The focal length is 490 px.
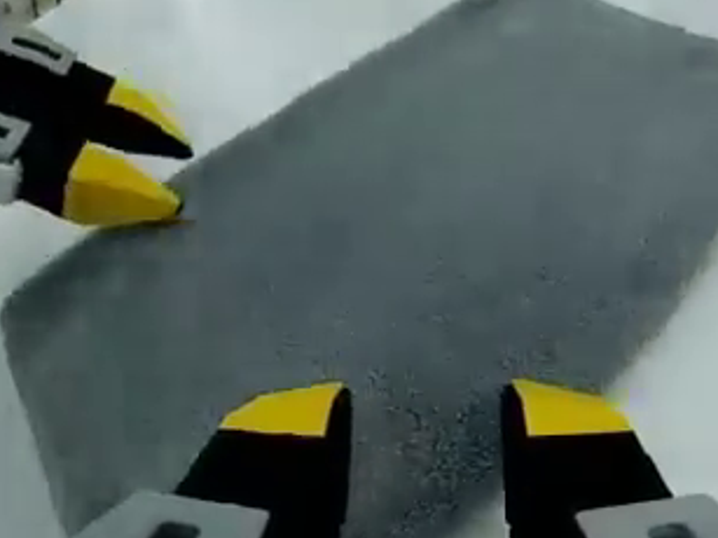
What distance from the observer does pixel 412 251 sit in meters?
0.181

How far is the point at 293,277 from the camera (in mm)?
187

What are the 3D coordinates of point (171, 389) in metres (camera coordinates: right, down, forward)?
(-0.065, 0.044, 0.162)

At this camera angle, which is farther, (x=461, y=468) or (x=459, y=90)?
(x=459, y=90)

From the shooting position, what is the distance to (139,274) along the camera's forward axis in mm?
204

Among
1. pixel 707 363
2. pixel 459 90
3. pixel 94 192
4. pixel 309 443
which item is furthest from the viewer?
pixel 459 90

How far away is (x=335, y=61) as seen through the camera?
0.900 ft

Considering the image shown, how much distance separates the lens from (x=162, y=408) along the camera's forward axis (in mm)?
158

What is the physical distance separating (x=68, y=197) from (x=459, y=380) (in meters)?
0.157

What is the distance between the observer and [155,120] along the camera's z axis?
0.213 meters

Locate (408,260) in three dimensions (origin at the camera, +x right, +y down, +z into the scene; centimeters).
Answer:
(1.8, -0.3, 17.9)

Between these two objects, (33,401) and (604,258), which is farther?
(33,401)

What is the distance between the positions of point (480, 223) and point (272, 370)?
0.091 meters

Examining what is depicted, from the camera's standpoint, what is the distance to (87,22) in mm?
423

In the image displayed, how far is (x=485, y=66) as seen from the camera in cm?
22.4

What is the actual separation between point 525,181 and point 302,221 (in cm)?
9.0

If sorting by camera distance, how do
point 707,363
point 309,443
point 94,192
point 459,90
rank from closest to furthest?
point 309,443
point 707,363
point 94,192
point 459,90

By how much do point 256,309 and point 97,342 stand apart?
0.217 feet

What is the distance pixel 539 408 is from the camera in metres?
0.100

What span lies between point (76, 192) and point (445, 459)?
0.161 m

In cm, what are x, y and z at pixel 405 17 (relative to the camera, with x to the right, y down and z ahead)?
(2.8, -15.9, 28.6)

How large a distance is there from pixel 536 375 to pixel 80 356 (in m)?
0.164
